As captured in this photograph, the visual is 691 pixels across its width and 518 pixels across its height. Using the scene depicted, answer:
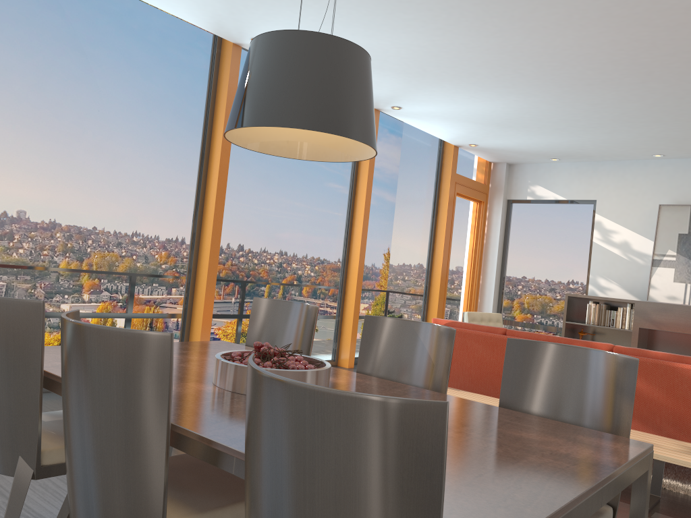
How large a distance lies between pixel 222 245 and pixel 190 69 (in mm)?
1654

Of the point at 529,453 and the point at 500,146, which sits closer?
the point at 529,453

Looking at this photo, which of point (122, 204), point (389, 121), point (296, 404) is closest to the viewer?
point (296, 404)

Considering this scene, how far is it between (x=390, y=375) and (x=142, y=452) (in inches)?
56.8

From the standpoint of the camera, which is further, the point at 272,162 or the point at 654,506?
the point at 272,162

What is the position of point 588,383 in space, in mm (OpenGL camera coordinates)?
(899, -480, -2212)

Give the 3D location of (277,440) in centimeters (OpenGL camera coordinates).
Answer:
(-12, -33, -104)

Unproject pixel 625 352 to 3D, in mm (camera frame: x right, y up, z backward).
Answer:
(1852, -652, -3953)

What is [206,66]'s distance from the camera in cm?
555

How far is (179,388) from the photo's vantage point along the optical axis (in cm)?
200

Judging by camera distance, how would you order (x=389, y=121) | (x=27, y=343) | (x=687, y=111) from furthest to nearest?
(x=389, y=121), (x=687, y=111), (x=27, y=343)

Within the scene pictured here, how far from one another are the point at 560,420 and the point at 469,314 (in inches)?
187

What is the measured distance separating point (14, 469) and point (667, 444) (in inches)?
130

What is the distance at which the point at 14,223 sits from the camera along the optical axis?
4.35 metres

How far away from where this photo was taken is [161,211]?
17.3ft

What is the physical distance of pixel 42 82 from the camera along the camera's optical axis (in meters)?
4.44

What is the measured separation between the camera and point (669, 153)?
26.0 feet

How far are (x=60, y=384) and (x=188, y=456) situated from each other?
500 millimetres

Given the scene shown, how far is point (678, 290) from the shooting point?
7730 mm

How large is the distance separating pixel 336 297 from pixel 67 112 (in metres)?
3.67

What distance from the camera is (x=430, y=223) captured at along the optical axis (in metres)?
8.76

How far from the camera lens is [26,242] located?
4423 mm

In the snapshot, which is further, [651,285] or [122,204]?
[651,285]
